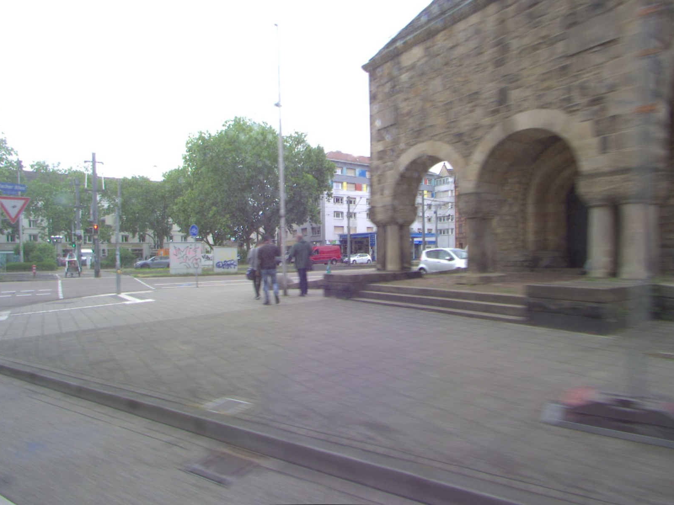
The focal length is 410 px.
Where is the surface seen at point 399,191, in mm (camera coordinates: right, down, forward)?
(1764, -1689, 11980)

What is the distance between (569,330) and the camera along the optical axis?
21.1ft

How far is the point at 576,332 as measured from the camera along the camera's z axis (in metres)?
6.37

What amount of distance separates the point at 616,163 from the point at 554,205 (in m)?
7.08

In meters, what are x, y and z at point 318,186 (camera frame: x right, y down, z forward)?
(-2.55, -8.65, 56.51)

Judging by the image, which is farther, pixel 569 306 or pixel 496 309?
pixel 496 309

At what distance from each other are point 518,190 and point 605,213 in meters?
7.26

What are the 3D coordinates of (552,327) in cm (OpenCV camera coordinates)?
(339, 114, 667)

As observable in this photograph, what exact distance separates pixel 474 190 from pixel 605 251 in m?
3.01

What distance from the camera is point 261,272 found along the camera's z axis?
1050 cm

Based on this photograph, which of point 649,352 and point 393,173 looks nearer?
point 649,352

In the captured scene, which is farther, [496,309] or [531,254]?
[531,254]

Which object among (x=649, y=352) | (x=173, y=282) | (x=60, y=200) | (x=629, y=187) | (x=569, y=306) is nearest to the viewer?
(x=649, y=352)

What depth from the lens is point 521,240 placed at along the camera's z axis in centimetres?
1459

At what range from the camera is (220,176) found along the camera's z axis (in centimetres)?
5951

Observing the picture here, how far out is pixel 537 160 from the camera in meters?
14.1

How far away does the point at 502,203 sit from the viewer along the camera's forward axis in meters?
10.2

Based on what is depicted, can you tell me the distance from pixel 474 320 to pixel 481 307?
1.59ft

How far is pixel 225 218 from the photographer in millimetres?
55312

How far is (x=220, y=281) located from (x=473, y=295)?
17665 millimetres

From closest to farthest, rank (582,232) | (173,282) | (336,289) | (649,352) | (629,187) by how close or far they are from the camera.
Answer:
(649,352)
(629,187)
(336,289)
(582,232)
(173,282)

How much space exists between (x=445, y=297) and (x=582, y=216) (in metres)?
7.86

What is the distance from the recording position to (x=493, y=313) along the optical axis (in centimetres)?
783
